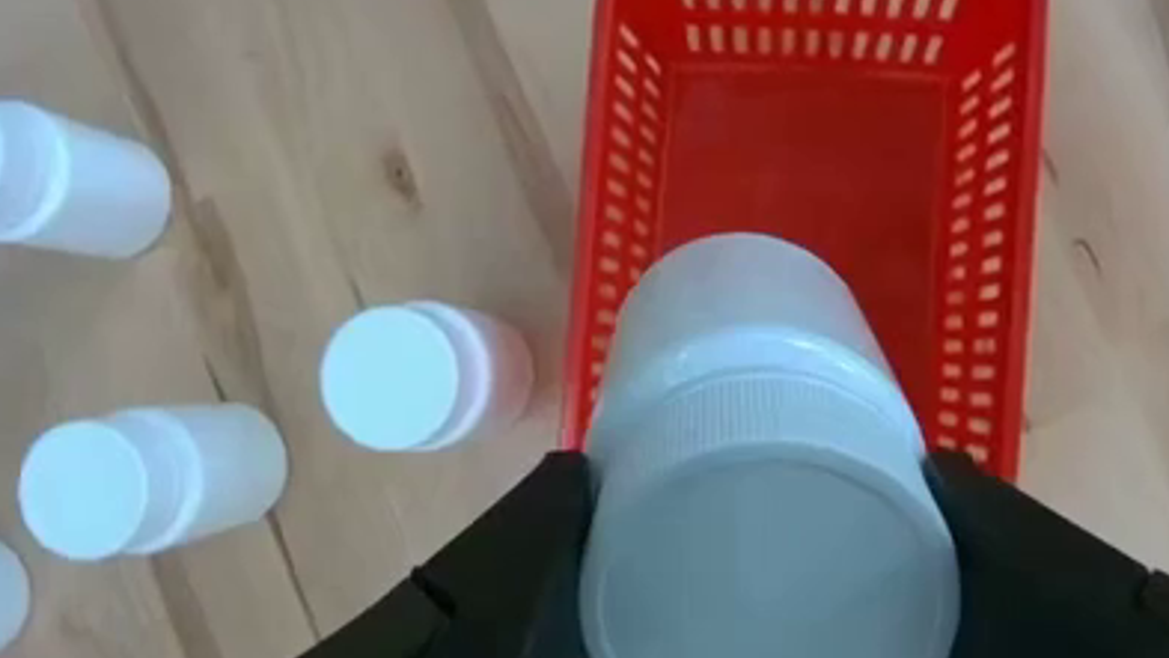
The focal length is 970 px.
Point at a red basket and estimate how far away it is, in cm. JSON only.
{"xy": [816, 78], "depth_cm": 30.0}
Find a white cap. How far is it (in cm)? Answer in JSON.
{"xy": [768, 567], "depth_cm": 8.9}
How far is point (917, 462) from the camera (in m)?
0.10
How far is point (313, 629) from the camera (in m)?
0.31
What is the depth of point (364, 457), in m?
0.31
